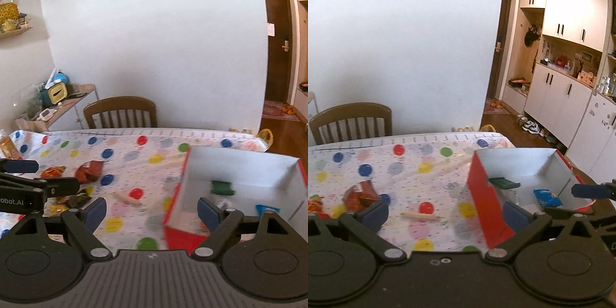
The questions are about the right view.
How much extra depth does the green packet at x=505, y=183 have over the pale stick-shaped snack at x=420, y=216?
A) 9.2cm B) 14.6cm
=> A
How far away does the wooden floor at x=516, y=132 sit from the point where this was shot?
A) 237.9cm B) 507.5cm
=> A
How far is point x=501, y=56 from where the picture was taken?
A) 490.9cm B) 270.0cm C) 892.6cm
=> B
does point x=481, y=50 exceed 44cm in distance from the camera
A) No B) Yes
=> B
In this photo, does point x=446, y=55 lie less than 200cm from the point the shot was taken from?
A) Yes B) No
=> A
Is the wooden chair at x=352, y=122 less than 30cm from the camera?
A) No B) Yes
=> A
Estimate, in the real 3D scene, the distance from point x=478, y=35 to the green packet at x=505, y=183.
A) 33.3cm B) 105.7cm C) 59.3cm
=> B
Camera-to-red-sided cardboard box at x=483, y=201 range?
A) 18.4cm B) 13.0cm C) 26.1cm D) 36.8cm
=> D
